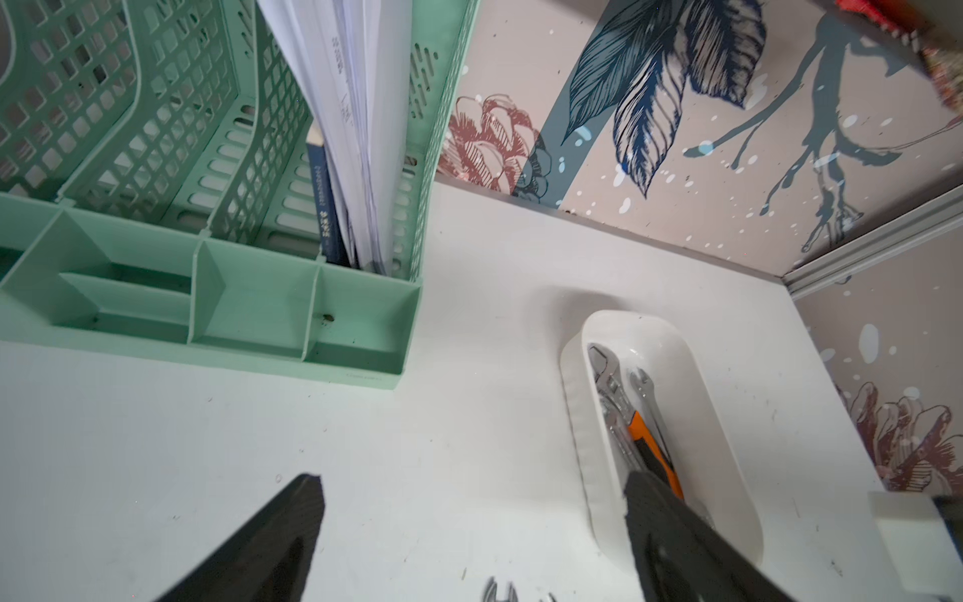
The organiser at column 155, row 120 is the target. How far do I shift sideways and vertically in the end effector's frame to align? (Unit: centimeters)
left by 28.1 cm and up by 8.2 cm
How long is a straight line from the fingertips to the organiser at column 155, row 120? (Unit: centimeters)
39.7 cm
